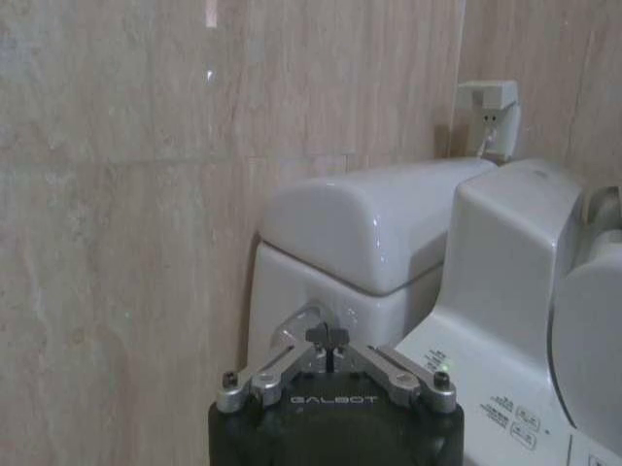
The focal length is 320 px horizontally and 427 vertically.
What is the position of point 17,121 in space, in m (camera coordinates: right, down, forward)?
(-0.188, -0.055, 0.197)

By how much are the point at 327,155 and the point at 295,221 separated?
0.533ft

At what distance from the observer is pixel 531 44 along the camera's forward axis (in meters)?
0.692

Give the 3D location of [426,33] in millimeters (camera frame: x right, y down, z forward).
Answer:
(224, -306, 624)

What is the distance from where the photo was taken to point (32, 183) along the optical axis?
20.6 centimetres

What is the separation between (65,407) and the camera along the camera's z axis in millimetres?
235

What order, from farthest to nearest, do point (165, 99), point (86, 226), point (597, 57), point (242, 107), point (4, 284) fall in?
1. point (597, 57)
2. point (242, 107)
3. point (165, 99)
4. point (86, 226)
5. point (4, 284)

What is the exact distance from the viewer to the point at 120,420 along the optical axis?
26.6cm

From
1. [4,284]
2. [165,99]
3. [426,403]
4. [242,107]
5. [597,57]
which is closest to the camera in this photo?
[426,403]

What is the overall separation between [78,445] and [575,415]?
1.157 ft

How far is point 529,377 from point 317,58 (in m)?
0.336

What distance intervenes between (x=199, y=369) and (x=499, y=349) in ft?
0.884

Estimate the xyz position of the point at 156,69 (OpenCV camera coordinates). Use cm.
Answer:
(-12.8, -10.3, 25.5)

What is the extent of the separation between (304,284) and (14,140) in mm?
219

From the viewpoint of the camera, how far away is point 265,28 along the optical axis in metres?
0.330

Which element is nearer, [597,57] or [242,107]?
[242,107]

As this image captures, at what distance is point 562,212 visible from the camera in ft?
0.770

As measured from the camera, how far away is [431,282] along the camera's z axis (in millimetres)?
302

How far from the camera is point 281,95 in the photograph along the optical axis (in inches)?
14.15

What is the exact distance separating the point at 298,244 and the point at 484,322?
0.160 meters

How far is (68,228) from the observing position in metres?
0.224

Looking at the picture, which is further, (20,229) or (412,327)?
(412,327)

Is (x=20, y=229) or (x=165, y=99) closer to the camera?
(x=20, y=229)
